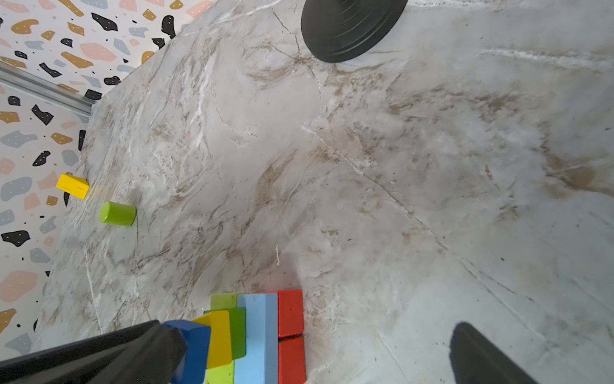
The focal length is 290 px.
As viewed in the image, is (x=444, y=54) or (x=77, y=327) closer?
(x=444, y=54)

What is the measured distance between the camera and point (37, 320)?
63.5 cm

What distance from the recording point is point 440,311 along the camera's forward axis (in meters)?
0.178

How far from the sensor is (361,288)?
0.211m

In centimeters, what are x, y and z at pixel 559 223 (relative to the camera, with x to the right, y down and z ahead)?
(13.7, 1.6, 15.4)

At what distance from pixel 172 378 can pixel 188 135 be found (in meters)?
0.313

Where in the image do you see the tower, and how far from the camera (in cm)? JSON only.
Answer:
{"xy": [263, 347], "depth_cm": 19.5}

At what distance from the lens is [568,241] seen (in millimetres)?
150

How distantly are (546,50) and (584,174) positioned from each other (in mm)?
78

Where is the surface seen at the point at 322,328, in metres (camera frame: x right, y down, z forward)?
(0.012, 0.096, 0.222)

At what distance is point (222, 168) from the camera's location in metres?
0.343

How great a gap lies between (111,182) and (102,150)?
0.391ft

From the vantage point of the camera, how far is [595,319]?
0.456ft

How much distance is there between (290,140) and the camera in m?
0.287

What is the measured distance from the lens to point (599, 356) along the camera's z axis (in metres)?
0.136

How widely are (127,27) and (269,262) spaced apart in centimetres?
55.7

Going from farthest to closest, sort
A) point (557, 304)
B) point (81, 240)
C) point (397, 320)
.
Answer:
point (81, 240), point (397, 320), point (557, 304)
